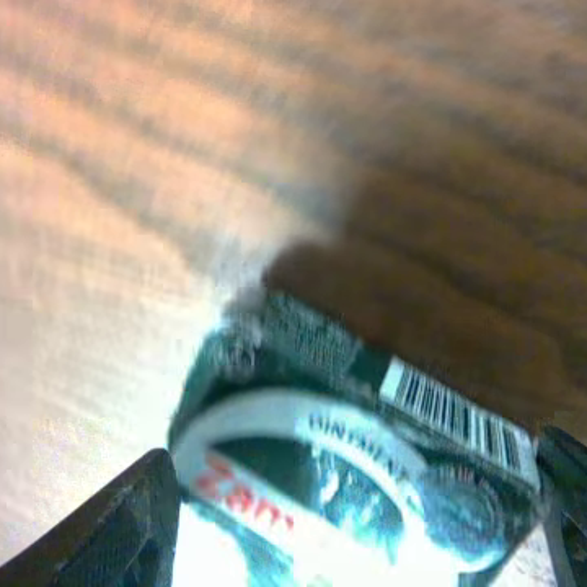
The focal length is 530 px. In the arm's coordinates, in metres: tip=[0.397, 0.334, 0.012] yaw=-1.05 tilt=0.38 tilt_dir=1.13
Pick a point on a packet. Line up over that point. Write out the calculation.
Packet: pixel (346, 473)
Where the gripper would land: (339, 484)
Offset right in the image ≈ 0.004 m
Offset up in the image ≈ 0.007 m
Image right, in the arm's axes = (cos(yaw), sin(yaw)) = (cos(-1.05), sin(-1.05)) = (0.498, -0.867)
Image up, in the arm's axes = (-sin(yaw), cos(yaw)) = (0.867, 0.498)
Move = offset right × image right + offset up × image up = 0.004 × (0.498, -0.867) + 0.007 × (0.867, 0.498) = (0.008, 0.000) m
Target = tip + move = (0.397, 0.334) + (0.008, 0.000) = (0.405, 0.334) m
Length of the move = √(0.008² + 0.000²) = 0.008 m
Lined up already (within 0.02 m)? 0.008 < 0.02, so yes
